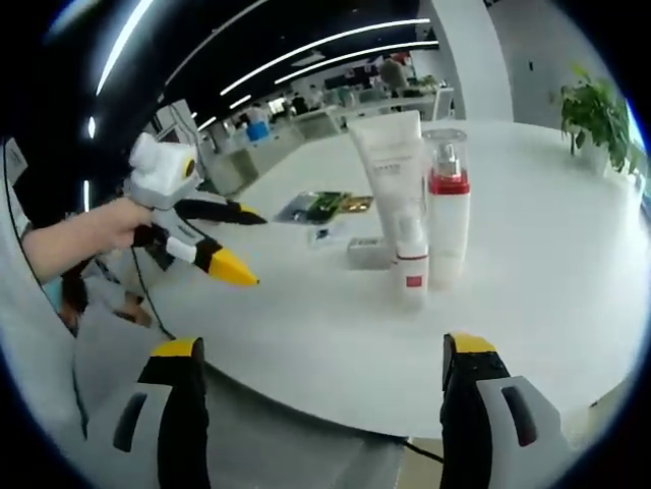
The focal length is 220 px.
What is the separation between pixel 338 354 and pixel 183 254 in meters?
0.19

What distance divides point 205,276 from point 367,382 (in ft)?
1.27

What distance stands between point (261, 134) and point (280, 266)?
3051 millimetres

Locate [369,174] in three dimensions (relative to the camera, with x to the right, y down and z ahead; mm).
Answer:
(43, -63, 183)

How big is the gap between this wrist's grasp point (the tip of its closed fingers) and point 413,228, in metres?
0.09

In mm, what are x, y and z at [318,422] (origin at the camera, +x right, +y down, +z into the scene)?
(-3, 170, 155)

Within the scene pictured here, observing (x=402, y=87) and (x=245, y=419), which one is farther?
(x=402, y=87)

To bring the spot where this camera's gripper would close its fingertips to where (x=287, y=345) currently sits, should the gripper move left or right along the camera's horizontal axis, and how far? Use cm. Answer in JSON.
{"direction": "left", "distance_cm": 5.3}

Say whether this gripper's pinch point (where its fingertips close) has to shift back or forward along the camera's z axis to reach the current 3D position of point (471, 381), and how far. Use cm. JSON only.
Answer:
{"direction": "back", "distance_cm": 7.3}

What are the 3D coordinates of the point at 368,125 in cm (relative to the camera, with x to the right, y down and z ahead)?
(3.8, -9.8, 15.5)

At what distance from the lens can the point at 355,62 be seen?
3.70 meters

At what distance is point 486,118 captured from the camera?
5.642 feet

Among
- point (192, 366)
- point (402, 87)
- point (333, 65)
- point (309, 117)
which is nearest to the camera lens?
point (192, 366)

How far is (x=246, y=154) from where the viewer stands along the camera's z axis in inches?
118.15

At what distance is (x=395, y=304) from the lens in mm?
232

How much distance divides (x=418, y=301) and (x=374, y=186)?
0.12m

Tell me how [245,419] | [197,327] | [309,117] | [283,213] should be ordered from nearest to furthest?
1. [245,419]
2. [197,327]
3. [283,213]
4. [309,117]

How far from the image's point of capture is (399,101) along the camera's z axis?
2.14 meters

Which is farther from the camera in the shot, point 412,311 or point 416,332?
point 412,311

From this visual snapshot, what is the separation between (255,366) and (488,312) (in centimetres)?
27.4

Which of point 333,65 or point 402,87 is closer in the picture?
point 402,87

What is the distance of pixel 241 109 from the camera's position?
4463 mm

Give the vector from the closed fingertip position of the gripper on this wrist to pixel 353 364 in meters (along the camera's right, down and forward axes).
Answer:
(0.020, 0.065, 0.065)

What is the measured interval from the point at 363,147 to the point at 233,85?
5.76 meters

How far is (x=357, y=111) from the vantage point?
208.3 centimetres

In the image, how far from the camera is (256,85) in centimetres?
416.8

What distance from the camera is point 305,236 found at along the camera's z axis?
1.313ft
